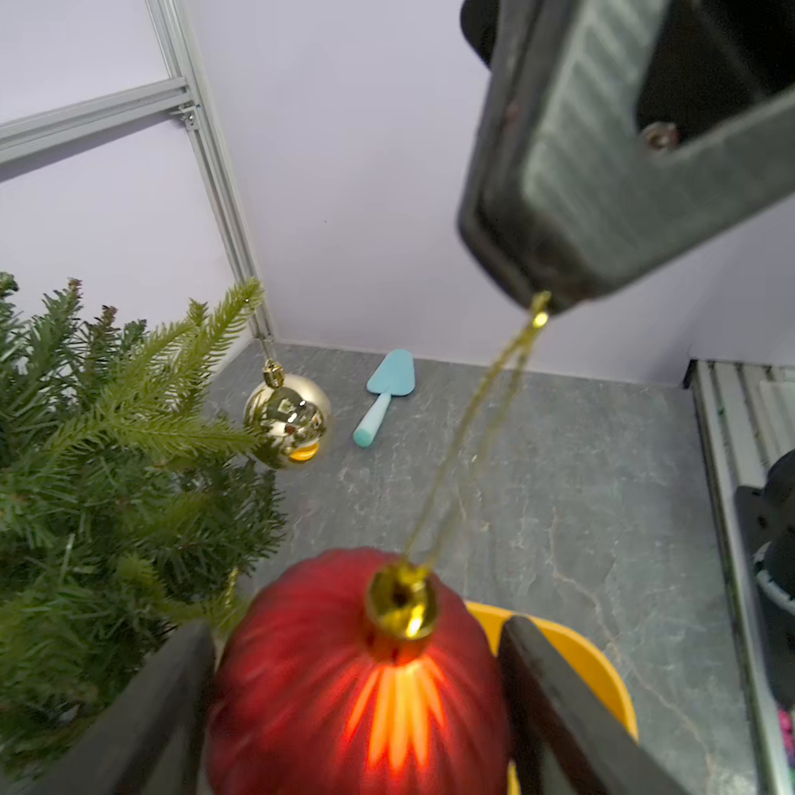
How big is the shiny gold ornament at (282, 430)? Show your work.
Real span ≈ 5.5 cm
Edges: (266, 463), (308, 379)
Span in the image = √((308 - 266)² + (463 - 379)²) = 94 px
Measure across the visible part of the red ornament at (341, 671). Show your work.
Real span ≈ 5.2 cm
Edges: (218, 671), (499, 671)
Span in the image = 499 - 218 = 281 px
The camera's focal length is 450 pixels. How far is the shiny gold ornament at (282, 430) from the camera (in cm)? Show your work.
Depth = focal length · real span / span in the image = 450 · 5.5 / 94 = 26.3 cm
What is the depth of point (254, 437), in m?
0.26
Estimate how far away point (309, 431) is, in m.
0.28
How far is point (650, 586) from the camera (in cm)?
40.5
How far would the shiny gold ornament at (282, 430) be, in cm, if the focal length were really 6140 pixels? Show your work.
Depth = focal length · real span / span in the image = 6140 · 5.5 / 94 = 359.3 cm
